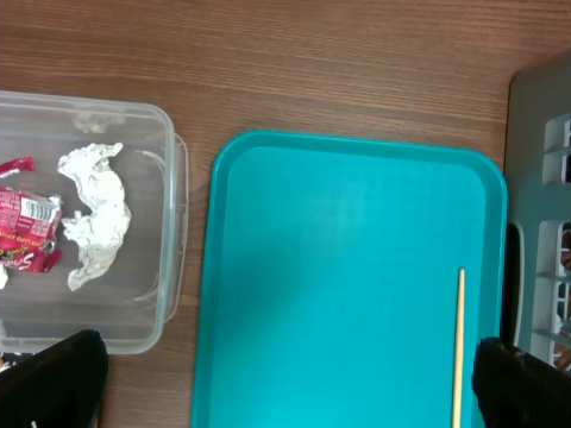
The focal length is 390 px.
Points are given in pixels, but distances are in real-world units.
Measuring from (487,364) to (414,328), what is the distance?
0.334m

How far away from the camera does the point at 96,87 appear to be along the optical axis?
0.389m

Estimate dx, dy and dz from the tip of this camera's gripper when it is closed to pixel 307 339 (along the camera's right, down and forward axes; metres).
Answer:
(0.022, 0.094, 0.297)

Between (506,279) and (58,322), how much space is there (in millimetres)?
456

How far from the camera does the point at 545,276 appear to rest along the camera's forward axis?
0.348 metres

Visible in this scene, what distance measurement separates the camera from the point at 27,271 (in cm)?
37.4

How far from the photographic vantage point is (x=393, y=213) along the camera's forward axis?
40.2 centimetres

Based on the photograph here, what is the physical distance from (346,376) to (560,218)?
0.823 feet

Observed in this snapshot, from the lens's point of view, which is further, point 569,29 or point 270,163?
point 569,29

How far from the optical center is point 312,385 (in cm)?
39.1

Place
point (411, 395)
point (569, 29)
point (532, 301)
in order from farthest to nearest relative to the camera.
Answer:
1. point (569, 29)
2. point (411, 395)
3. point (532, 301)

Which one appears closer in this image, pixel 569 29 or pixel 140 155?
pixel 140 155

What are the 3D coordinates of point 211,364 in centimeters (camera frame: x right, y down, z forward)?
(-7.4, 15.0, 38.5)

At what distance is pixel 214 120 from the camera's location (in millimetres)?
395

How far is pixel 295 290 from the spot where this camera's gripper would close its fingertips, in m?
0.302

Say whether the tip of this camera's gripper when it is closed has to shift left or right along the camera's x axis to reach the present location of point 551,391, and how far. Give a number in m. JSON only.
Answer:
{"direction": "right", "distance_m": 0.047}

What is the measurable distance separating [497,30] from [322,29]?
19.5 cm

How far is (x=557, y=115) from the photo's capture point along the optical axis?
0.348m

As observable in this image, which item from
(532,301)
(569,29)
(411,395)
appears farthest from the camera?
(569,29)

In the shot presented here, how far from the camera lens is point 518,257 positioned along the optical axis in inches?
15.18

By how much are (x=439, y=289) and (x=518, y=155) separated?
16.3 cm

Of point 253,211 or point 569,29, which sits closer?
point 253,211

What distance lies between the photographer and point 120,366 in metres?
0.381

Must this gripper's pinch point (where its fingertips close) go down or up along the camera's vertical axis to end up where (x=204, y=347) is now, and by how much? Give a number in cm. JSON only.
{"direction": "down", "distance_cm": 9.8}

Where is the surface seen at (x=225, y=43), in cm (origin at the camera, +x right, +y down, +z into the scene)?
(-6.2, -17.6, 39.9)

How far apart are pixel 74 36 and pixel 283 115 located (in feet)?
0.736

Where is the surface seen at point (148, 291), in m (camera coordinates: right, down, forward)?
(-0.135, 0.077, 0.381)
